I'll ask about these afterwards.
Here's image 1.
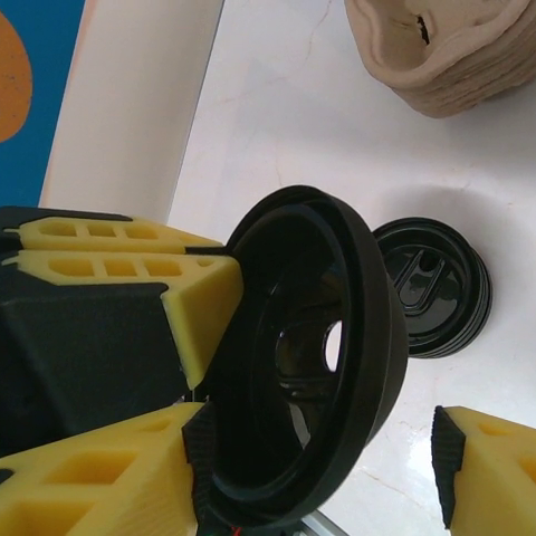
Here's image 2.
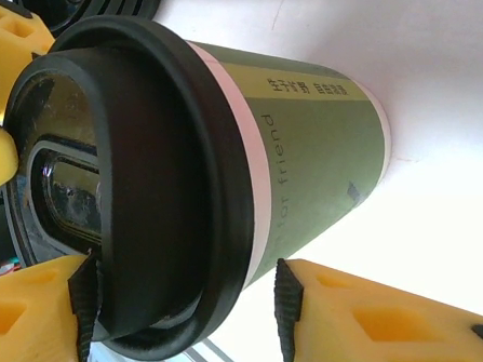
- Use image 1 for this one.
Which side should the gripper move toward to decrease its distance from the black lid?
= right
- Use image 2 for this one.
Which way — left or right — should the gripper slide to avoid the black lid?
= right
